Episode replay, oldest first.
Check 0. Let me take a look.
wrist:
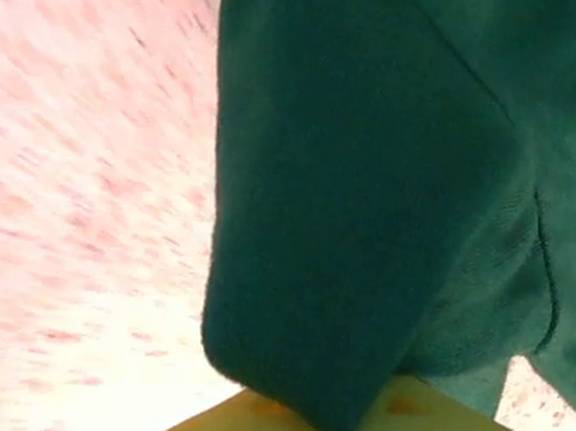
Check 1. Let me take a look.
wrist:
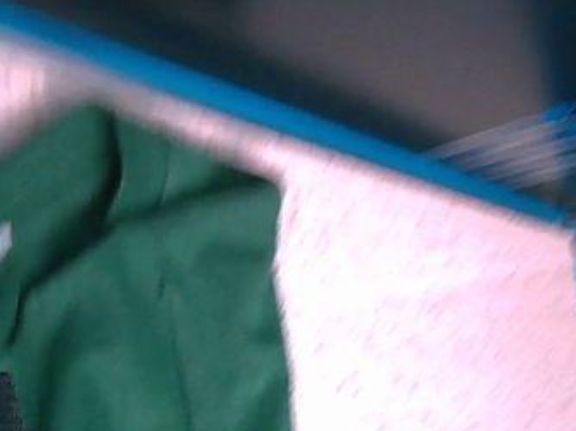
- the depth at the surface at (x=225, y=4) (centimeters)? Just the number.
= 24.5
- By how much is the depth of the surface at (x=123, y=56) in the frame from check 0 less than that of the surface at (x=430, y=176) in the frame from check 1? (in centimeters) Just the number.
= 22.0
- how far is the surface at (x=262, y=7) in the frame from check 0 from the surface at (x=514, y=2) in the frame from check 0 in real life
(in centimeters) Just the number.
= 10.4
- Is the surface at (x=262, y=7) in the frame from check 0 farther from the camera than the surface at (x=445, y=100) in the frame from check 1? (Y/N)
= N
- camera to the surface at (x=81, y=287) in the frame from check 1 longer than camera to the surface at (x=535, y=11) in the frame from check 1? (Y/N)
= N
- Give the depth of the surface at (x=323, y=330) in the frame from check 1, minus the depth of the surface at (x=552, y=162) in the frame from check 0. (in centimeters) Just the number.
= 8.8
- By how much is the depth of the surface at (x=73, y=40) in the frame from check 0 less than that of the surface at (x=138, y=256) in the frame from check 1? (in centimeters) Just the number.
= 3.4
